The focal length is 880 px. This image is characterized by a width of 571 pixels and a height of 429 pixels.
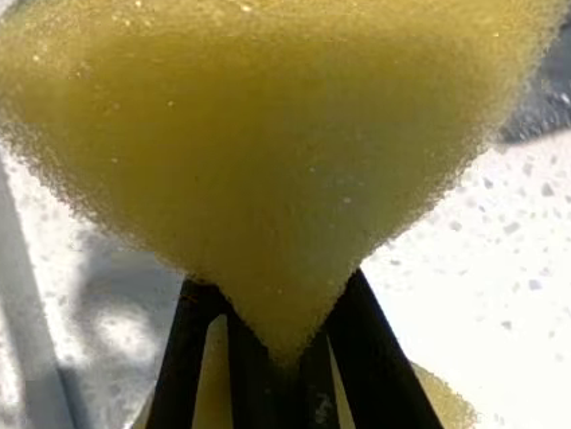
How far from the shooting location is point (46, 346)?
0.287m

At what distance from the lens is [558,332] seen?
290 millimetres

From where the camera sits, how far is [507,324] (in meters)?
0.293

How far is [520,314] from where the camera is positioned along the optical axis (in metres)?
0.293

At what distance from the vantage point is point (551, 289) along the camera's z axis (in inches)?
11.49

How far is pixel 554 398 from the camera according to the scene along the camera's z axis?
287mm

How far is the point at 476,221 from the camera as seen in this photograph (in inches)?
11.77

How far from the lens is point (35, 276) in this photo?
29.9 centimetres

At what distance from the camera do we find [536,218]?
295mm
